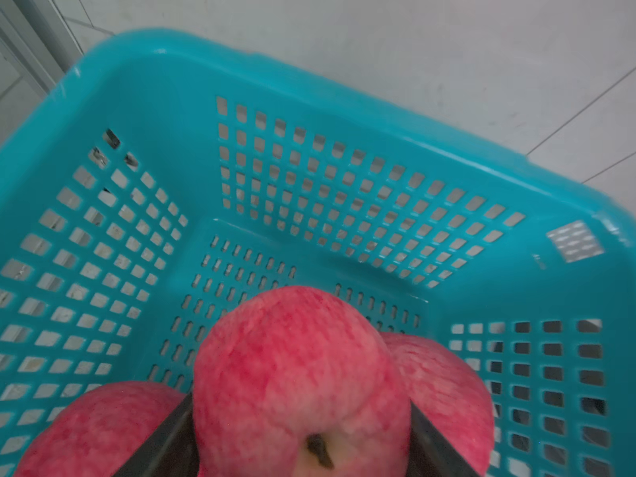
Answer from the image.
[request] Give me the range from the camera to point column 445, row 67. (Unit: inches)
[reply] 5.1
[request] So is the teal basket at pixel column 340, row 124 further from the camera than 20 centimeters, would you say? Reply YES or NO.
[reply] NO
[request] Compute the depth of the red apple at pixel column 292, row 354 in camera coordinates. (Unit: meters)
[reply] 0.068
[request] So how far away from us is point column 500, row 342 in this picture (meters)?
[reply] 0.159
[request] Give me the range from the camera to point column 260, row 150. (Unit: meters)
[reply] 0.145
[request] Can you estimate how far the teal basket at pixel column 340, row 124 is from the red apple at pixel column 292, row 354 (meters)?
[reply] 0.095
